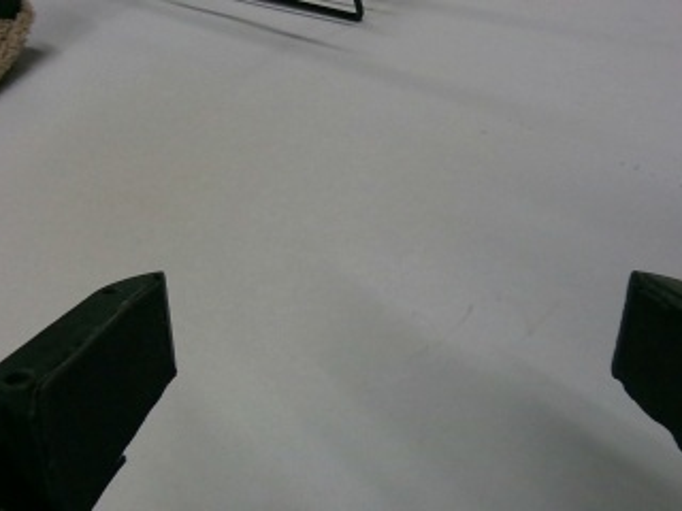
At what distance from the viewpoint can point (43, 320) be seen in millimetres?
187

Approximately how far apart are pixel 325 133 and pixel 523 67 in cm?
9.4

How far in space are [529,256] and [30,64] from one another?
390 mm

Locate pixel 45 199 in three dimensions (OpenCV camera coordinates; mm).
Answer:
(-152, -29, 239)

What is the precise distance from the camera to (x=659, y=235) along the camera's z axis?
14.2cm

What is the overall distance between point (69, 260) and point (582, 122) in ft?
0.731

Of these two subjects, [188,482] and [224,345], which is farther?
[224,345]

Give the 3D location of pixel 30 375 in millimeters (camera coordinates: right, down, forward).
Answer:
(-40, 16, 60)

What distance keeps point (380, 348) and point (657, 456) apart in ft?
0.246

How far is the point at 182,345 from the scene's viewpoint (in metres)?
0.163

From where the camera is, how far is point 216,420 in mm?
143

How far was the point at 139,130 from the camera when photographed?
257 millimetres

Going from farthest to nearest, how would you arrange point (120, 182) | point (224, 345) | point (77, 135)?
1. point (77, 135)
2. point (120, 182)
3. point (224, 345)

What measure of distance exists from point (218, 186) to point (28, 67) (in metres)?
0.257

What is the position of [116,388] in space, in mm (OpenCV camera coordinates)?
(-36, 21, 74)

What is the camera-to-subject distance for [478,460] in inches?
4.64

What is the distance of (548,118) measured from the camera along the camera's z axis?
0.606 feet

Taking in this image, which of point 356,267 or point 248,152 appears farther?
point 248,152

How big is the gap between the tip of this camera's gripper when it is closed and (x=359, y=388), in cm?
4.2

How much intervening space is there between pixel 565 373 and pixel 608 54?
15.2 cm

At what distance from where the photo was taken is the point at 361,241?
17.1 centimetres

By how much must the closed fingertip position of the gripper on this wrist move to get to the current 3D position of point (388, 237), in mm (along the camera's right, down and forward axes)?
(7, -13, 56)

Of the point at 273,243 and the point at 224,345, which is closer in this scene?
the point at 224,345

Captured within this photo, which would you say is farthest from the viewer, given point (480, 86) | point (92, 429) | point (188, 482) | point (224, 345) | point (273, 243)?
point (480, 86)

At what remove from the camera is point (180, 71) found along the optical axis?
0.287 metres

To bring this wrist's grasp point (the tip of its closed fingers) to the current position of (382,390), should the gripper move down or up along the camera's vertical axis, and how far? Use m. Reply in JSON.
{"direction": "down", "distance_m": 0.033}

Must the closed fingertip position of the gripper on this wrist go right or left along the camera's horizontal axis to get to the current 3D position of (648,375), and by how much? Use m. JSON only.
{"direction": "right", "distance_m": 0.045}
